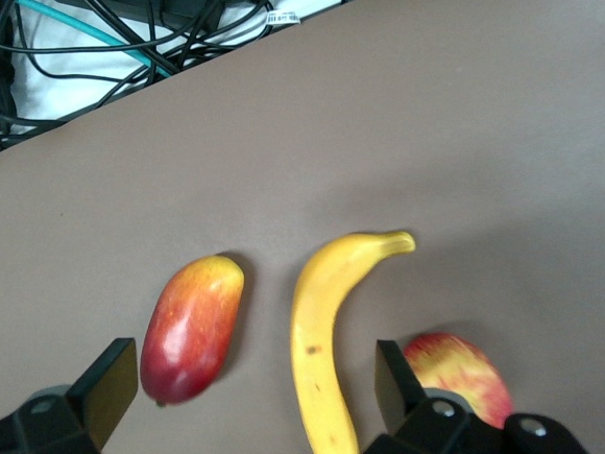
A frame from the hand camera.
how far is the banana at (345, 260) in front of gripper along the direction its pointing
A rough figure will do.
14 centimeters
From where this photo was taken, how far away is the apple at (445, 362)? A rough figure will do.
26 centimeters
Check: the banana at (345, 260) lies to the left of the end effector?
No
